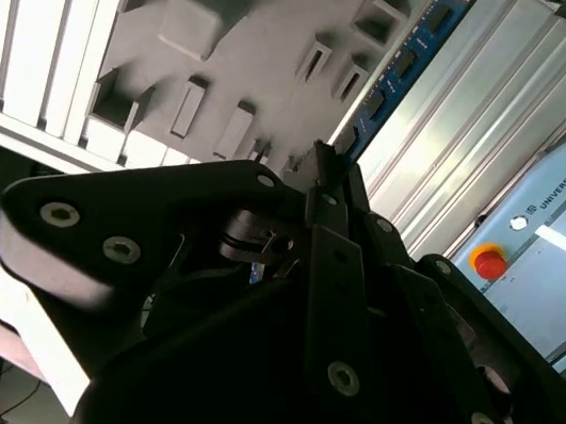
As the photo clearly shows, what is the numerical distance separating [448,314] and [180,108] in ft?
1.09

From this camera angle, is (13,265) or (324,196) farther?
(324,196)

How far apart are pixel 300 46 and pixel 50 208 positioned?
0.31m

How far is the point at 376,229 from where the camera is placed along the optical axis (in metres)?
0.13

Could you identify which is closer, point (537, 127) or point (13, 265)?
point (13, 265)

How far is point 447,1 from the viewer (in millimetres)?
138

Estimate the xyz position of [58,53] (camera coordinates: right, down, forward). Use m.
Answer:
(-0.197, -0.139, 0.373)

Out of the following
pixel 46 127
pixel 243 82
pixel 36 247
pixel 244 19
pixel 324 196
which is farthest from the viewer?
pixel 46 127

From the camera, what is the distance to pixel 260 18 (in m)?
0.34

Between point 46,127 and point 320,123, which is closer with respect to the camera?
point 320,123

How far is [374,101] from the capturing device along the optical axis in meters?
0.15

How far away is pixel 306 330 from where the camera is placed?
7.4cm

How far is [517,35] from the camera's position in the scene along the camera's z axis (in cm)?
34.0

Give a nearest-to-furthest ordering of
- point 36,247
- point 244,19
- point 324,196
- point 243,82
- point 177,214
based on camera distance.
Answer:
point 36,247 < point 177,214 < point 324,196 < point 244,19 < point 243,82

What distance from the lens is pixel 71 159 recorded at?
0.43m

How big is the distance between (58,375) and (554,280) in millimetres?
505

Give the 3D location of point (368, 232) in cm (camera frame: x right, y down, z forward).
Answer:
(2.5, 0.6, 12.5)

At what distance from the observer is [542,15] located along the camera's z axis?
33.0 centimetres

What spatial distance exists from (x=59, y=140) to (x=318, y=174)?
1.200ft

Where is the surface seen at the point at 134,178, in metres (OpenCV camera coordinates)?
(-0.033, -0.007, 0.094)

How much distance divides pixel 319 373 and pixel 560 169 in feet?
1.30

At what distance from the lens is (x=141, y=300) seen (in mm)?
76

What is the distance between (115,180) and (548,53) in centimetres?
38.8
